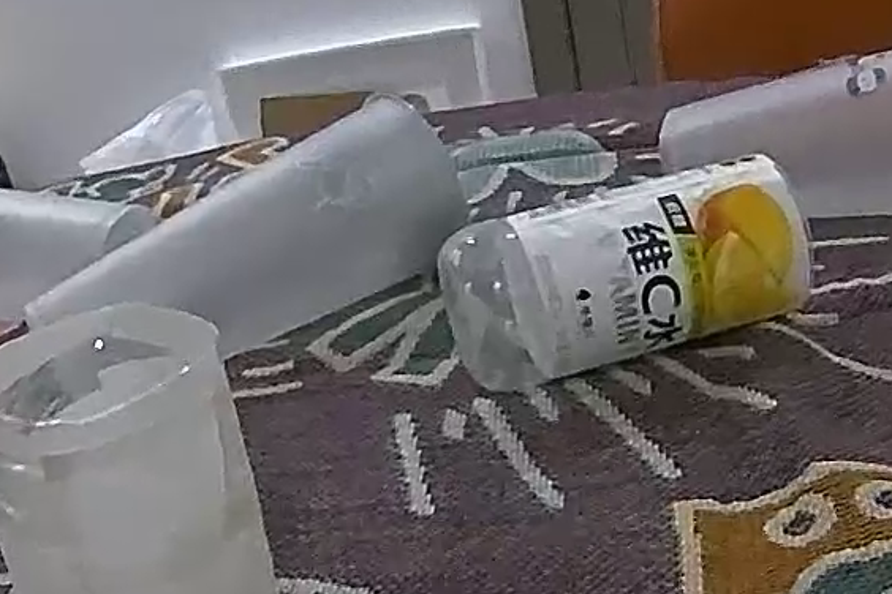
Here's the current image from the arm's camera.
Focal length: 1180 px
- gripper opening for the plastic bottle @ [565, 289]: 5.8 centimetres
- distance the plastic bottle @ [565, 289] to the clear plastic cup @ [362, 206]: 12.3 centimetres
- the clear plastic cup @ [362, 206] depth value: 48.2 centimetres
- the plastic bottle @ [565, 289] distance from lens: 39.3 centimetres
